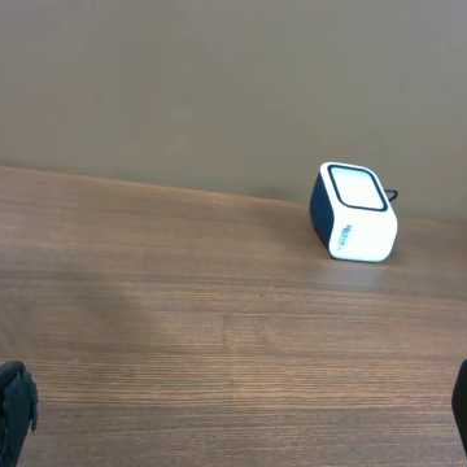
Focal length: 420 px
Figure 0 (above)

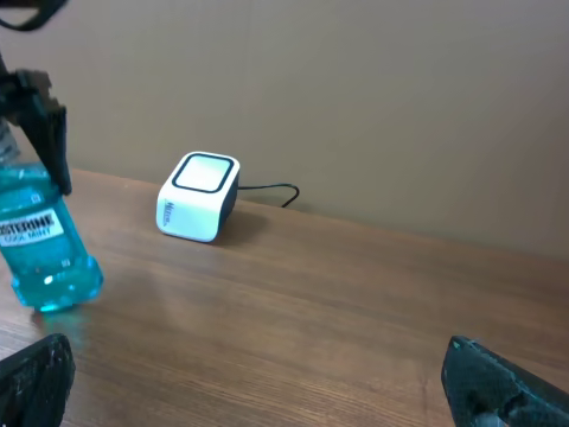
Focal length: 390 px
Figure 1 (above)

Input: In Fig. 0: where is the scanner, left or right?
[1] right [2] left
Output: [1]
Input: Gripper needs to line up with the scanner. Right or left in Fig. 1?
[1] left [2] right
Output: [1]
